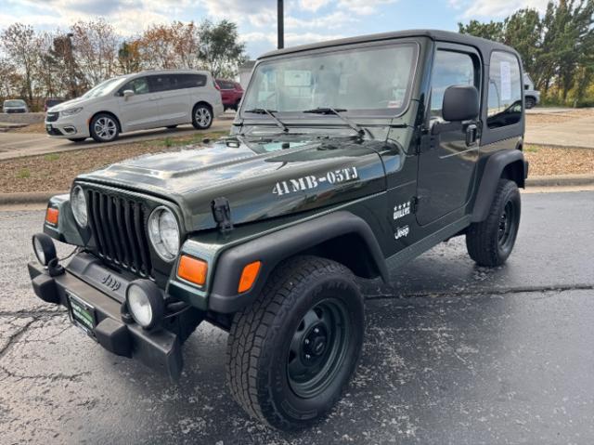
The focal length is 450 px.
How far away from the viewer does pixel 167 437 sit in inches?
84.1

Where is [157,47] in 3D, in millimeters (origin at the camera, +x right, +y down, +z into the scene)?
(-7960, -9944, 25422)

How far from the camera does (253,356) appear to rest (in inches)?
72.7

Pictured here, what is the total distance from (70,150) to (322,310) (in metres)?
9.97

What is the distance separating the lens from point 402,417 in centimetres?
222

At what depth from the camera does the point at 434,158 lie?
2.89 meters

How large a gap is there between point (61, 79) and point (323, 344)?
2710 cm

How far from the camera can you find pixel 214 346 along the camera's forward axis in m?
2.91

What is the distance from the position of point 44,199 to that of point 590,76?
1723 inches

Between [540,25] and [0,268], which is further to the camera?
[540,25]

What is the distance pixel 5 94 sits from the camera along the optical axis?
2605 cm

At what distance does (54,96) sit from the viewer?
2581 cm

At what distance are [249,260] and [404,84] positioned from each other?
5.29 feet

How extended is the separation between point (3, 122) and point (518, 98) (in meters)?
23.1

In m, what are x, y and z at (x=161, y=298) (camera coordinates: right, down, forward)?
(-0.54, 0.30, 1.78)

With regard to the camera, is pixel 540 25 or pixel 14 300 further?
pixel 540 25

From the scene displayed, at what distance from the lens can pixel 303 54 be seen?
10.4ft

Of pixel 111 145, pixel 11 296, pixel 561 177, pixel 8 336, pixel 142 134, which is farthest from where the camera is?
pixel 142 134

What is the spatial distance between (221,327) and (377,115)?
1.56 metres

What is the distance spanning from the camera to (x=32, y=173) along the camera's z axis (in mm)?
8156

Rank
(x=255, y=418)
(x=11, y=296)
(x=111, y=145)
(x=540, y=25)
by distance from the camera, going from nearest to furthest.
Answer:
(x=255, y=418)
(x=11, y=296)
(x=111, y=145)
(x=540, y=25)

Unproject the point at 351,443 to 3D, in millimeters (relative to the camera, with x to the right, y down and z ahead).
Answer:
(252, 1024, 2068)

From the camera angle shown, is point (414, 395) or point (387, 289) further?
point (387, 289)
